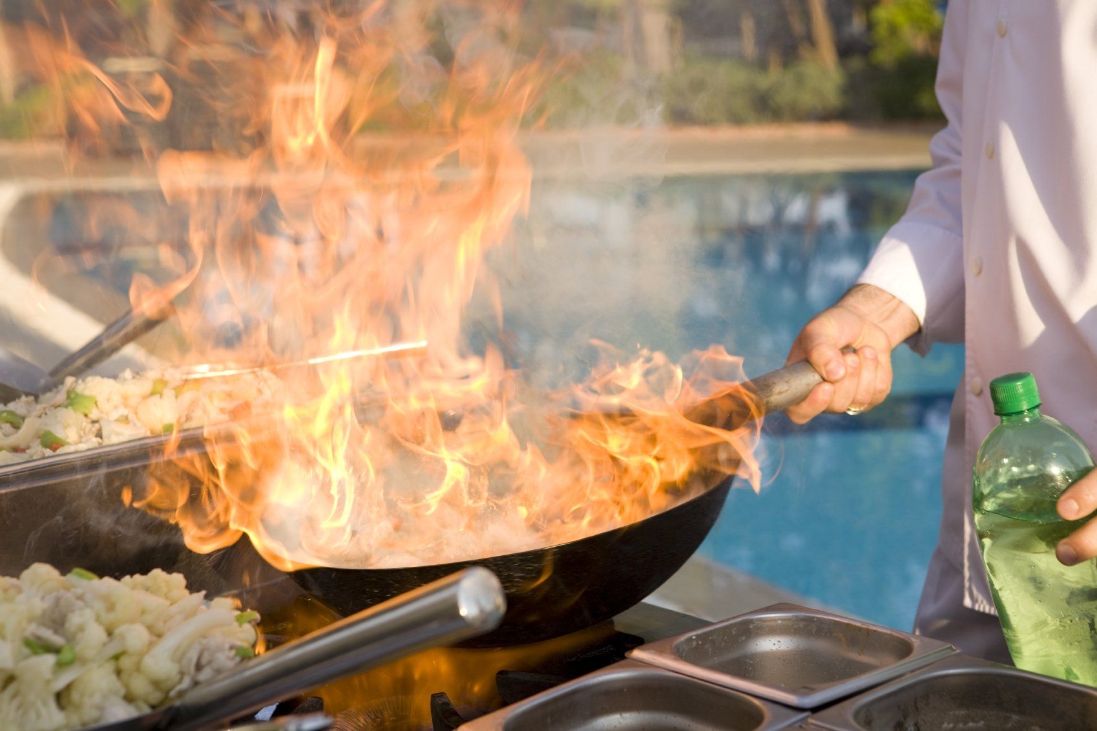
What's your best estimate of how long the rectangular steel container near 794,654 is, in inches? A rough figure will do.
8 in

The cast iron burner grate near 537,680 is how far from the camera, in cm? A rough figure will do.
92 cm

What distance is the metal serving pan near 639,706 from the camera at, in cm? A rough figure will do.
86 cm

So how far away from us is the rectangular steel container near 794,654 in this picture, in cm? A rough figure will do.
92 cm

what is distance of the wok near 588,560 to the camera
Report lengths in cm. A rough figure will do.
93 cm

